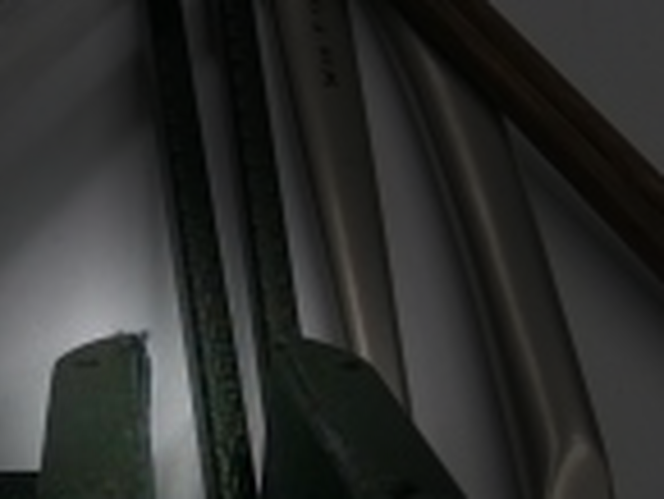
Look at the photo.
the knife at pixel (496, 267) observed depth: 15.0 centimeters.
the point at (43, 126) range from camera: 14.5 centimeters.
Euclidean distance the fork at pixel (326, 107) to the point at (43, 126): 4.3 centimeters.
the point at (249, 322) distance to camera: 12.8 centimeters.
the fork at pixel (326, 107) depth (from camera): 15.7 centimeters.
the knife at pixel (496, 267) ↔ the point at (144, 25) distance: 6.6 centimeters.
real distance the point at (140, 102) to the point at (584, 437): 7.9 centimeters.
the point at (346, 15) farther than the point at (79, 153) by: 2.5 centimeters.
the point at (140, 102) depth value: 15.3 centimeters.
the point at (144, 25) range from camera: 16.0 centimeters.
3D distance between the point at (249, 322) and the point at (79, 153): 3.9 centimeters.
